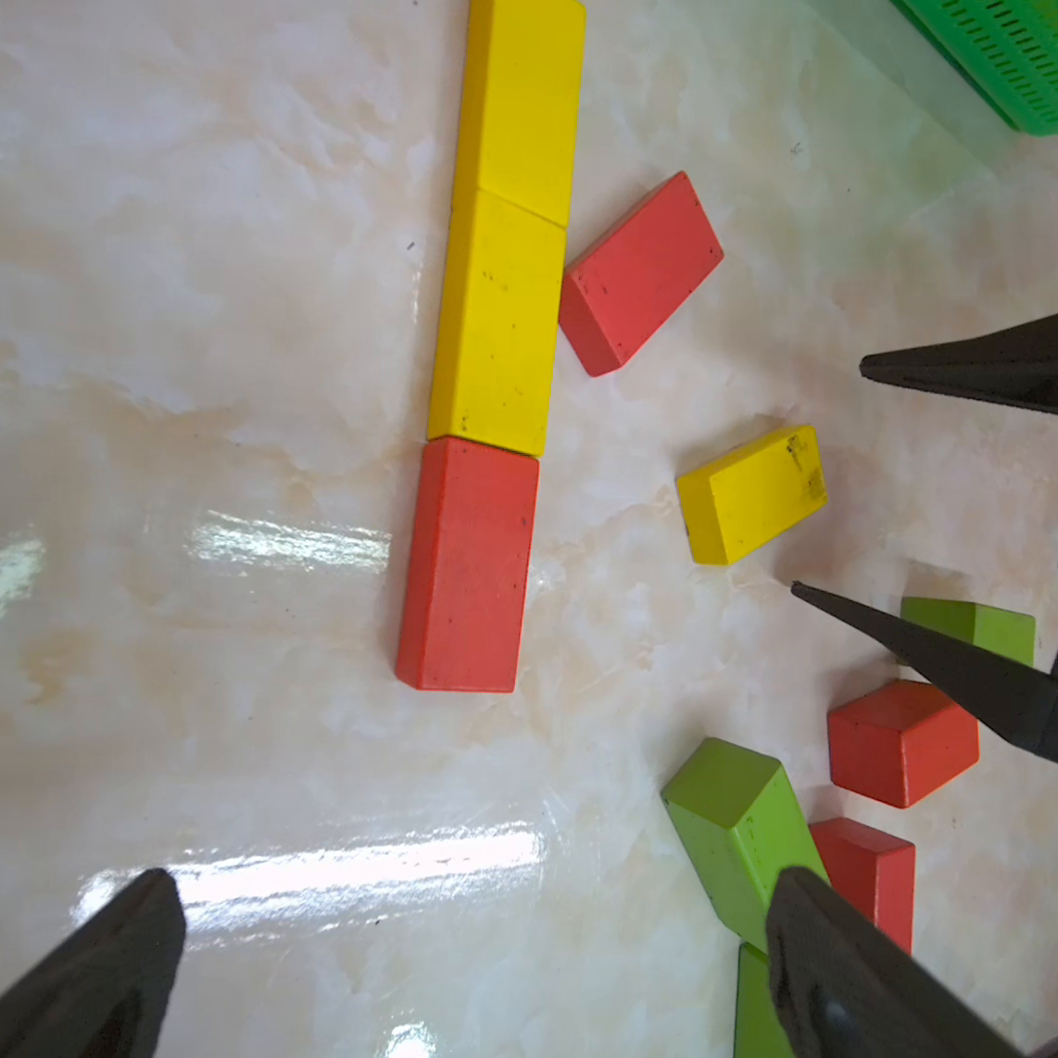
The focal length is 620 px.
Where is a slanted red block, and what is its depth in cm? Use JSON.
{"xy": [902, 738], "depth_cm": 23.3}
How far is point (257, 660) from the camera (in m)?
0.146
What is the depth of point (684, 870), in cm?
21.7
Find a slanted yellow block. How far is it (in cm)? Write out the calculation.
Location: (754, 492)
Edges: (733, 451), (774, 537)
Size in pixels = sqrt((774 - 733)**2 + (537 - 451)**2) = 95 px
True size ~ 3.3 cm
Distance = focal length * true size / size in pixels = 620 * 3.3 / 95 = 21.5 cm
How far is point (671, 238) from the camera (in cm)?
19.0
